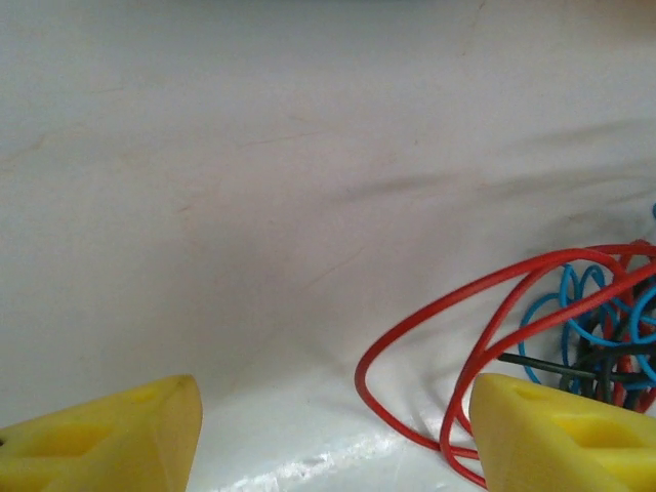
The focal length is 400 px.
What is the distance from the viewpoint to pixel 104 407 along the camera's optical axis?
7.5 cm

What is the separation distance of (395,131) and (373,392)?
90mm

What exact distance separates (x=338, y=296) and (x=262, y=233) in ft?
0.107

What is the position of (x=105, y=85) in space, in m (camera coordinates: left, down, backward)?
(0.065, -0.046, -0.115)

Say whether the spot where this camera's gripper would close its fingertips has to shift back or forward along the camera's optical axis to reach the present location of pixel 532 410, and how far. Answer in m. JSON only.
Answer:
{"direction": "back", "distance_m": 0.022}

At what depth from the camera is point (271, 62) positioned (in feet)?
0.425

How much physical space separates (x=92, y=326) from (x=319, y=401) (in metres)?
0.072

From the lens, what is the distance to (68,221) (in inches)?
4.41

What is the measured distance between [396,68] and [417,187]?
4.3 cm

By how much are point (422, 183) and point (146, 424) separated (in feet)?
0.370

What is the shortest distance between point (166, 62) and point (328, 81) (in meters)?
0.051

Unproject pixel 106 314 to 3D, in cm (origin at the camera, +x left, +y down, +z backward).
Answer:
(6.3, 2.0, -11.4)

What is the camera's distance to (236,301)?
0.125 m

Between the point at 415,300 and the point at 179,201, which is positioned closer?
the point at 179,201

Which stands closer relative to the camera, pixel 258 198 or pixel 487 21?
pixel 258 198

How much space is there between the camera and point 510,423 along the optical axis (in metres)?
0.074

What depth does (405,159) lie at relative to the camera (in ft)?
0.468

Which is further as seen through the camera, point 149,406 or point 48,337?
point 48,337

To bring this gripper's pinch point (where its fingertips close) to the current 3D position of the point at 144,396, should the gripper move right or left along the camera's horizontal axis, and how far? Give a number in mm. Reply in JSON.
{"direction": "left", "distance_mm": 39}

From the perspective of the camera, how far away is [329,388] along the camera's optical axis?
133 millimetres

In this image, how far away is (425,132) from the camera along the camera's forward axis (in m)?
0.145

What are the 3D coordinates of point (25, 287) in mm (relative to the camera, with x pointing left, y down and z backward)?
(83, 11, -108)

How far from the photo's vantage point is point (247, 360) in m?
0.125

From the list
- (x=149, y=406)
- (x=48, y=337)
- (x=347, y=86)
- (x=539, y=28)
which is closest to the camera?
(x=149, y=406)

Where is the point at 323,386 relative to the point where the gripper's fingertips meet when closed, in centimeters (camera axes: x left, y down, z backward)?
(0.3, 1.2, -3.8)

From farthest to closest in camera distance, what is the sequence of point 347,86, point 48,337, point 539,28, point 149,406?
point 539,28 > point 347,86 > point 48,337 > point 149,406

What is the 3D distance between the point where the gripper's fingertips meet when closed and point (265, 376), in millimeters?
40
